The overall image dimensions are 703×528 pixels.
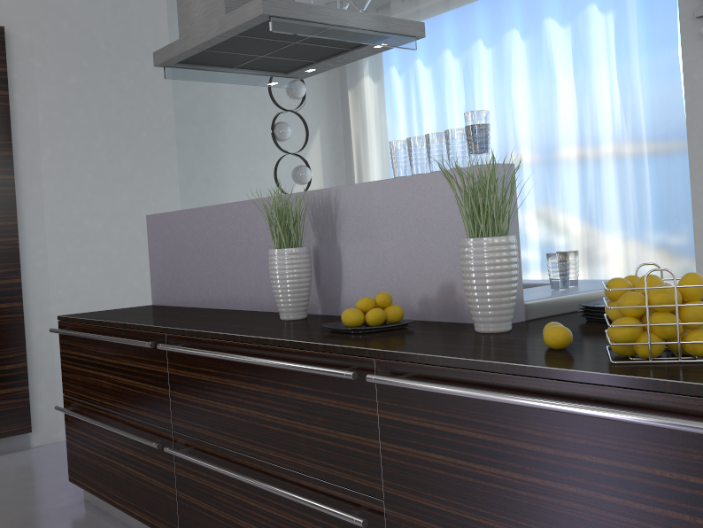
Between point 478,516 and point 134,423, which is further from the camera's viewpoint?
point 134,423

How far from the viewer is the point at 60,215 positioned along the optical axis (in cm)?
478

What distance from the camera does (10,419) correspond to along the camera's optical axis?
452 cm

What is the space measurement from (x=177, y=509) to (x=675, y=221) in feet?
11.5

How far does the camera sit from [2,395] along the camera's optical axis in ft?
14.7

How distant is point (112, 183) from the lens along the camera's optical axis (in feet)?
16.4

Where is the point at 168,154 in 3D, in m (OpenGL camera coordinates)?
(-1.24, 0.74, -5.25)

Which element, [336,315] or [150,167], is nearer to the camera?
[336,315]

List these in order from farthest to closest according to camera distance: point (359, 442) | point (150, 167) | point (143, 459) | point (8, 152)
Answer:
point (150, 167)
point (8, 152)
point (143, 459)
point (359, 442)

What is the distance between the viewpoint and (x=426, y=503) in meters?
1.79

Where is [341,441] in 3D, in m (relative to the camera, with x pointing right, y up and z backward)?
(-0.03, -0.45, -2.01)

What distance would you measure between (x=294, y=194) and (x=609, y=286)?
152 centimetres

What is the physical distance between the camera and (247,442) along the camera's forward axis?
7.74 ft

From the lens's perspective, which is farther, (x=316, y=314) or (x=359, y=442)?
(x=316, y=314)

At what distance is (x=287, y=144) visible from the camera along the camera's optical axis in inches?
273

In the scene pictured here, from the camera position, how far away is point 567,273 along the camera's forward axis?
2.51m

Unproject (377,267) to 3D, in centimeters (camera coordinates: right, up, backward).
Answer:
(8, -1, -256)

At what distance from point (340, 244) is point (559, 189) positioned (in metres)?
3.22

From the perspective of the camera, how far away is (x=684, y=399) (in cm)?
130

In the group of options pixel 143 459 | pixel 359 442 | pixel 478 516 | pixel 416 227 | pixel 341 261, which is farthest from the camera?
pixel 143 459

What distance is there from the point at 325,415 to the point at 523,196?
4039 millimetres

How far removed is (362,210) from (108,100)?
9.85 feet

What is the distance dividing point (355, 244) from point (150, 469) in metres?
1.15
